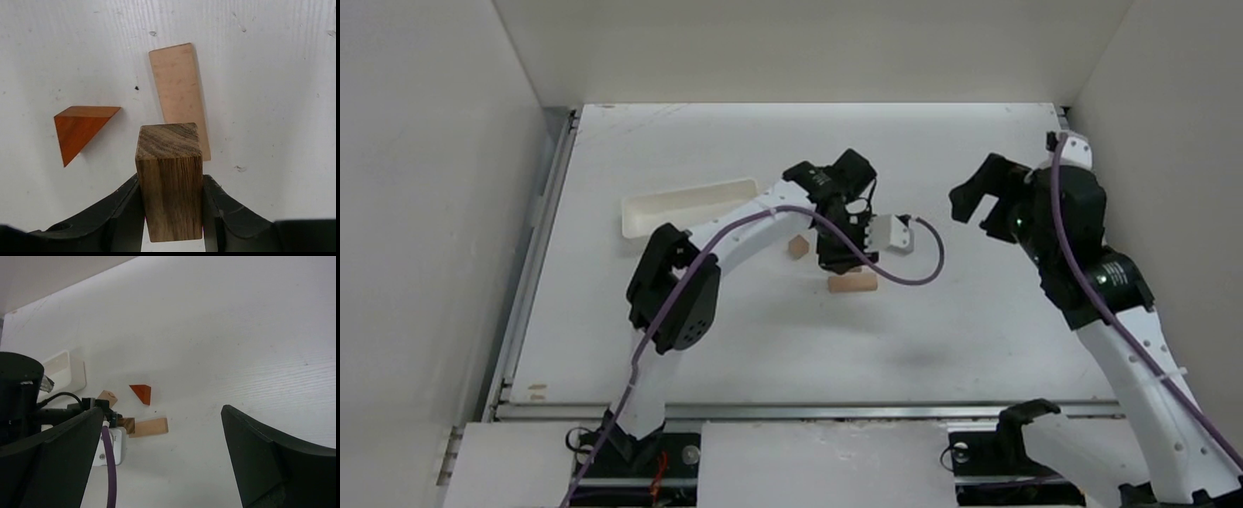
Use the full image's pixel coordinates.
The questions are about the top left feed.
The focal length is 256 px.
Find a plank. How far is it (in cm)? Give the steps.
Position in the image: (179, 99)
Opposite edges: (161, 109), (203, 100)
Size in the image = sqrt((203 - 161)^2 + (109 - 100)^2) = 43 px
Real size ≈ 3.1 cm
Depth = focal length * real size / size in the image = 256 * 3.1 / 43 = 18.5 cm
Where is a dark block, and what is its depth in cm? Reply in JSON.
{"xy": [169, 178], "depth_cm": 11.4}
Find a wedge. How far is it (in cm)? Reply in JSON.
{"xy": [82, 127], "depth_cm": 18.2}
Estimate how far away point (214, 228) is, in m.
0.079
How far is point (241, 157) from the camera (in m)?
0.216
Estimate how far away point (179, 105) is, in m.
0.186
